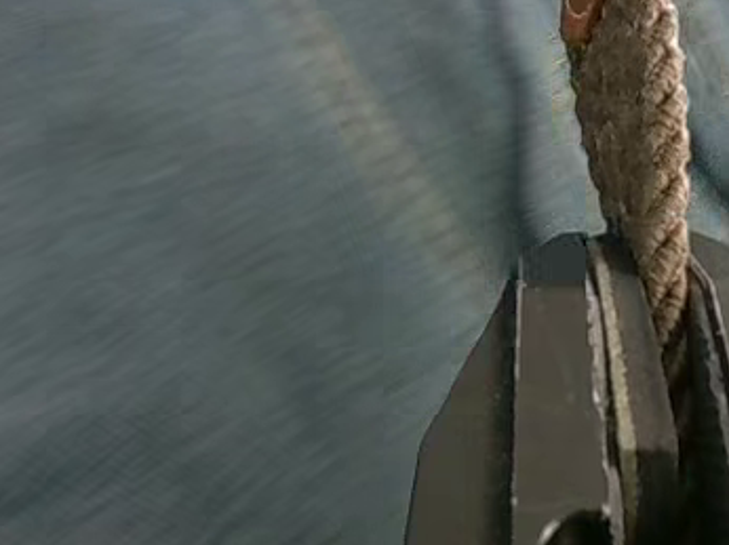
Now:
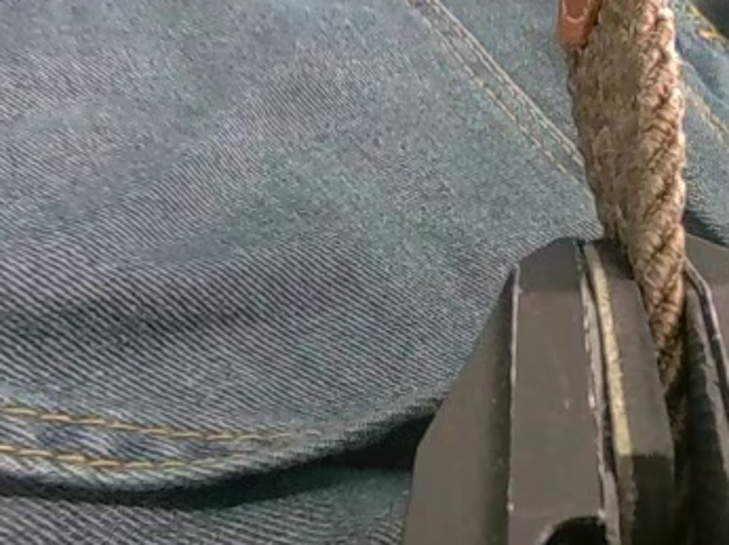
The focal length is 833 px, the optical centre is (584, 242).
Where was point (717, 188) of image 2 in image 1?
hidden
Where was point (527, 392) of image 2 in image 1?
on the gripper
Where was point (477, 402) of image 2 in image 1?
on the gripper
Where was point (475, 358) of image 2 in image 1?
on the gripper
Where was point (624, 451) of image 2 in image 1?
on the gripper
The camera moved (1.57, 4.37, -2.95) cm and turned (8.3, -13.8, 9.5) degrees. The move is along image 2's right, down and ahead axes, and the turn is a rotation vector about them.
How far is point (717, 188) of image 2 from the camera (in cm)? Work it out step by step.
In image 1: hidden, so can't triangulate
Depth: about 19.5 cm
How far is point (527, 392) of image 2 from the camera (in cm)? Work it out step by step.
In image 1: it moves with the camera, so can't triangulate
Depth: about 6.3 cm
